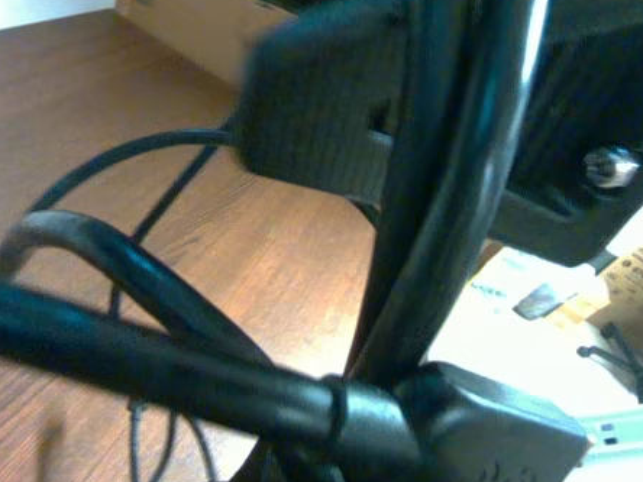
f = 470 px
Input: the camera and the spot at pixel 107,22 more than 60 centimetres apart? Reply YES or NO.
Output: YES
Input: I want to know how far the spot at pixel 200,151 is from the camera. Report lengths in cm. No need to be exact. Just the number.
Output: 68
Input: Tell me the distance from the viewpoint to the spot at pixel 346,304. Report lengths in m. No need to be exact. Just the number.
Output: 0.63
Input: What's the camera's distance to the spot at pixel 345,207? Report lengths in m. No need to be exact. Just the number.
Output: 0.78
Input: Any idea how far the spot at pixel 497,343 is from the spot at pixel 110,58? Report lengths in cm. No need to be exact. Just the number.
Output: 200
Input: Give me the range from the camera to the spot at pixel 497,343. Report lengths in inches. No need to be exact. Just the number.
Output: 86
